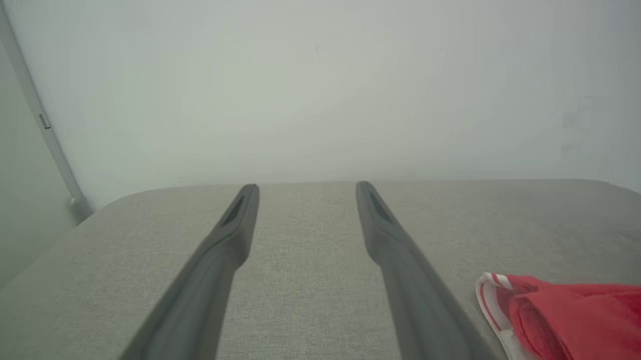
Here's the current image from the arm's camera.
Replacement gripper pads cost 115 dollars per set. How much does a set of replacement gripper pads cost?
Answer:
A set of replacement gripper pads costs 115 dollars.
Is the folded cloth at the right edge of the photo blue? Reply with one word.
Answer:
Red
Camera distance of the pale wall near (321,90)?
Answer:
0.580 m
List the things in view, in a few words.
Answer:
Gripper fingers, grey surface, red cloth, pale wall, pipe
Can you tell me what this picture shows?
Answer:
Two grey gripper fingers reach out over a mostly empty grey surface against a pale wall, with some red and white fabric off to one side.
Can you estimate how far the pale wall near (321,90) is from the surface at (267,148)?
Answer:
0.200 m
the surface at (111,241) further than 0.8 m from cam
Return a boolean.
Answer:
False
